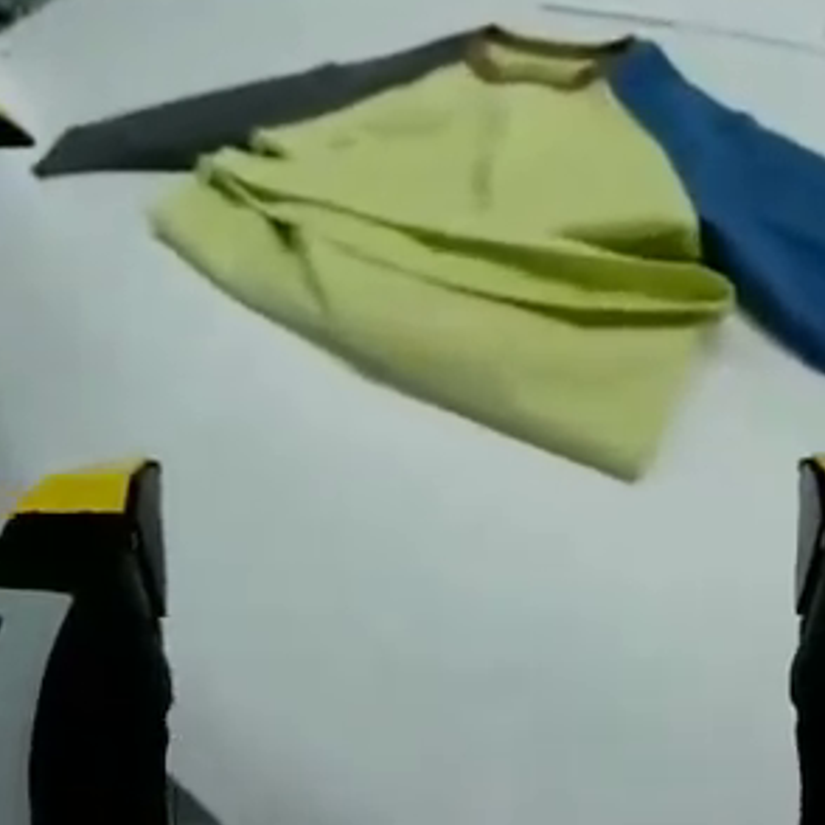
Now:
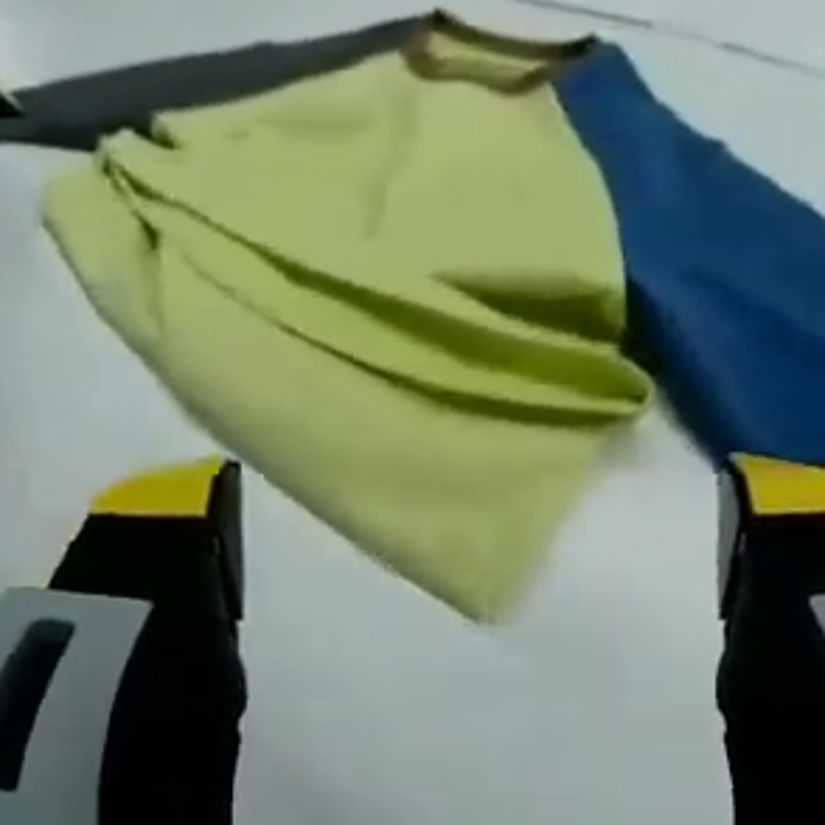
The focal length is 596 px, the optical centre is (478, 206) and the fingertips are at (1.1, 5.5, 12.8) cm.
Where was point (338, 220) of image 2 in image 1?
[457, 198]
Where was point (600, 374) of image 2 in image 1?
[690, 284]
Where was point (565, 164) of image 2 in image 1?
[629, 140]
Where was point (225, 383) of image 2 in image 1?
[397, 334]
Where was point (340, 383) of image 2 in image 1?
[495, 317]
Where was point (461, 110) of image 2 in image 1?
[534, 106]
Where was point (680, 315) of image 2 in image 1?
[744, 243]
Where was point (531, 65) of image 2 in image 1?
[581, 65]
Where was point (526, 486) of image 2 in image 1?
[647, 374]
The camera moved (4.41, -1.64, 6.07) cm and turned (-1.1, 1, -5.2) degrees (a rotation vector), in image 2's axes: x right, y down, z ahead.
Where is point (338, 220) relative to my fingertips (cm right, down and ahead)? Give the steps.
Match in image 1: (457, 198)
Lens distortion: small
Without the rotation = (457, 198) rotated by (1.1, -1, 5.2) degrees = (448, 184)
Disparity in x = 448 − 338 = 110 px
Pixels from centre = 448 − 478 = -30 px
Depth = (focal length × move right − pixels from centre × move ahead) / disparity = (596 × 4.41 − (-30) × 6.07) / 110 = (2628.36 − (-182.1)) / 110 = 2810.46 / 110 = 25.5 cm
Right of the camera = (x − centre x) × depth / focal length = (338 − 478) × 25.5 / 596 = -6.0 cm
Down from the camera = (y − centre y) × depth / focal length = (220 − 206) × 25.5 / 596 = 0.6 cm
From the fingertips = (right, down, depth) − fingertips = (-6.0, 0.6, 25.5) − (1.1, 5.5, 12.8) = (-7.1, -4.9, 12.7) cm
If I closed now, would that point be between the fingertips? no
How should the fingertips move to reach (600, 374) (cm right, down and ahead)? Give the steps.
Match in image 1: (690, 284)
Lens distortion: small
Without the rotation = (690, 284) rotated by (1.1, -1, 5.2) degrees = (670, 290)
Disparity in y = 290 − 374 = -84 px
Pixels from centre = 290 − 206 = 84 px
Depth = (focal length × move down − pixels from centre × move ahead) / disparity = (596 × (-1.64) − 84 × 6.07) / (-84) = (-977.44 − 509.88) / (-84) = -1487.32 / (-84) = 17.7 cm
Right of the camera ≈ 3.8 cm
Down from the camera ≈ 5.2 cm
From the fingertips = (right, down, depth) − fingertips = (3.8, 5.2, 17.7) − (1.1, 5.5, 12.8) = (2.7, -0.3, 4.9) cm
If I closed now, would that point be between the fingertips? no
